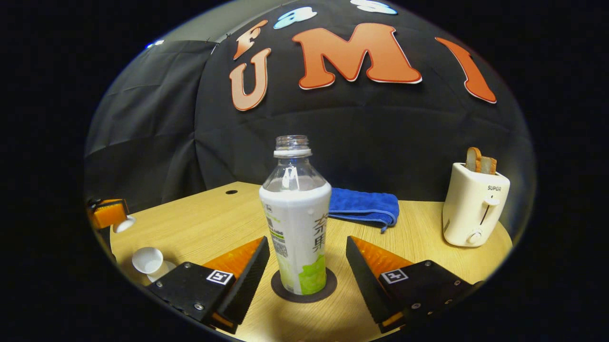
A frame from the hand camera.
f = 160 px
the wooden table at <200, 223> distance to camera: 12.6 in.
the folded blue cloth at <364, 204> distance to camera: 12.7 in.
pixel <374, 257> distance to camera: 3.7 in.
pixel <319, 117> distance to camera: 15.4 in.
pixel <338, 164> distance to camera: 16.7 in.
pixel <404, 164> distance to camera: 12.8 in.
